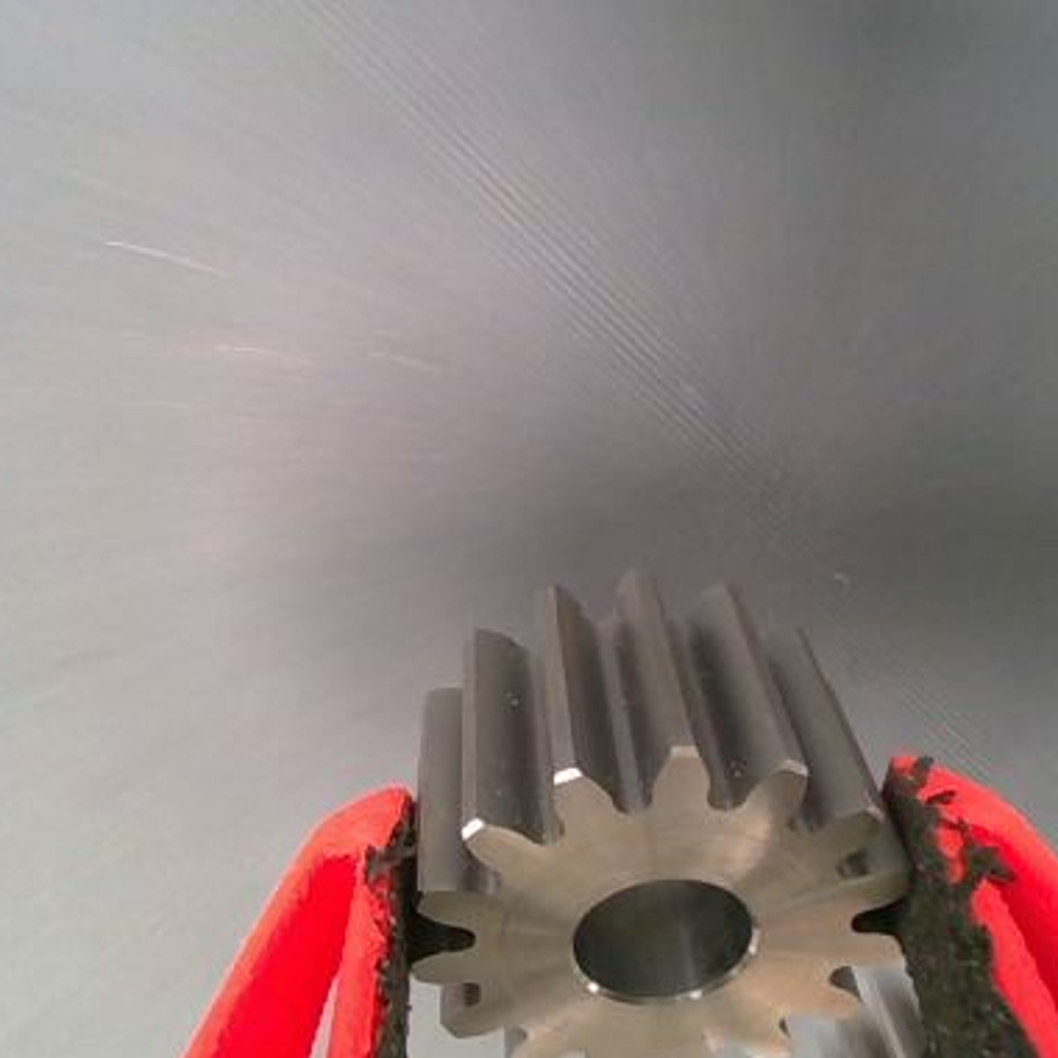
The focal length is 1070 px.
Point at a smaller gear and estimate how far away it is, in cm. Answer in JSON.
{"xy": [652, 906], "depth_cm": 9.2}
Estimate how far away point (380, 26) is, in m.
0.128
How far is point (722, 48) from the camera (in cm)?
13.3
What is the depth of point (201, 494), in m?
0.144
